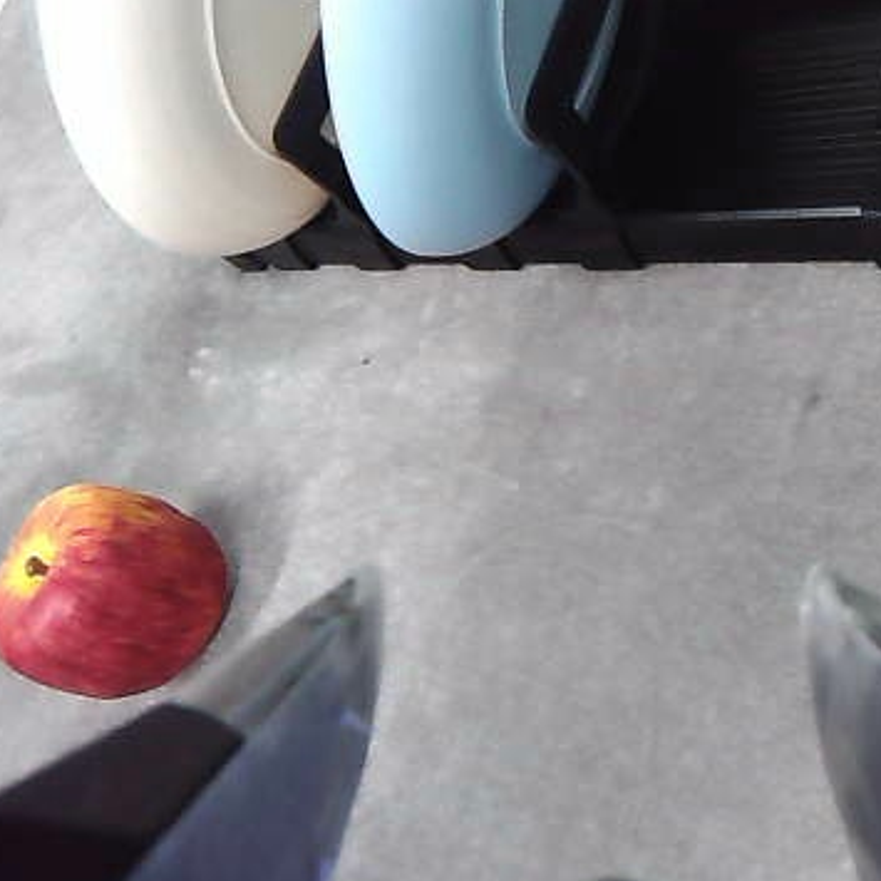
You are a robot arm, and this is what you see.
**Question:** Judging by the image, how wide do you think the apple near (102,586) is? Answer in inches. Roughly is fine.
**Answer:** 3 inches

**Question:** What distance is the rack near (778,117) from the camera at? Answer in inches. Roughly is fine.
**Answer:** 15 inches

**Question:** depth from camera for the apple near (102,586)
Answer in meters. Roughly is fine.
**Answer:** 0.37 meters

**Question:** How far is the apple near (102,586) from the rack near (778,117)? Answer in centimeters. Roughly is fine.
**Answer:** 27 centimeters

